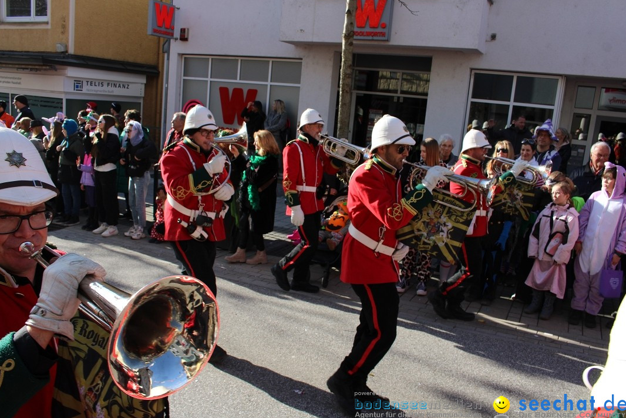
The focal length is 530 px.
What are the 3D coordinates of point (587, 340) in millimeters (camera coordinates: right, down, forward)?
(2848, 1358, 5465)

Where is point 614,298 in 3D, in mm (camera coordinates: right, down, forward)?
(3873, 1154, 6767)

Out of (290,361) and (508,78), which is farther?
(508,78)

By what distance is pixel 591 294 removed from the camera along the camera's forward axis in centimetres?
587

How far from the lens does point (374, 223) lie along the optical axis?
3.86 metres

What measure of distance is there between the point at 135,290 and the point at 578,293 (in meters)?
5.04

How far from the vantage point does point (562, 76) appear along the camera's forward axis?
1050 cm

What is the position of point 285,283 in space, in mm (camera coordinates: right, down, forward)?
(-335, 895, 6320)

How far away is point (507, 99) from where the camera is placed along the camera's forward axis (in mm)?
11019

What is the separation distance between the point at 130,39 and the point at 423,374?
15.8m

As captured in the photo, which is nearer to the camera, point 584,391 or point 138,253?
point 584,391

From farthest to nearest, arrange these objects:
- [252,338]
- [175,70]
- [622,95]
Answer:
[175,70], [622,95], [252,338]

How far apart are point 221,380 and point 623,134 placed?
335 inches

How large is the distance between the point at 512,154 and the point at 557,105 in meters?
4.74

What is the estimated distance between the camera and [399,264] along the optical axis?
6.70m

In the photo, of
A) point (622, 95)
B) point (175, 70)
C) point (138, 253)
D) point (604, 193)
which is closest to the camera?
point (604, 193)

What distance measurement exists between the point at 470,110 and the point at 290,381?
28.5ft

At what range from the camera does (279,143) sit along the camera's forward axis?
13.0 m

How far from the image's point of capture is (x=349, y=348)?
4.85 m

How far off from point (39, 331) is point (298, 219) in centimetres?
454

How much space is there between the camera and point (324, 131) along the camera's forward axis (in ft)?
38.5

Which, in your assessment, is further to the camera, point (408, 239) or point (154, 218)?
point (154, 218)

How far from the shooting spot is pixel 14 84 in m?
16.4
